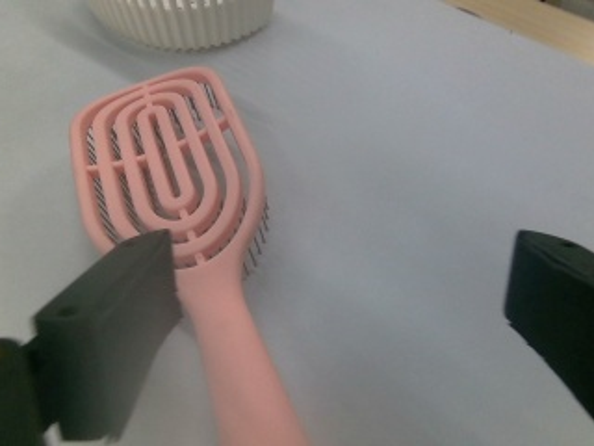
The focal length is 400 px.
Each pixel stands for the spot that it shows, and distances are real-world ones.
From pixel (459, 49), how far is pixel (251, 290)? 0.222 m
From pixel (325, 222), how far is pixel (362, 394)? 0.078 m
From pixel (281, 41), how far is pixel (114, 227)? 0.183 m
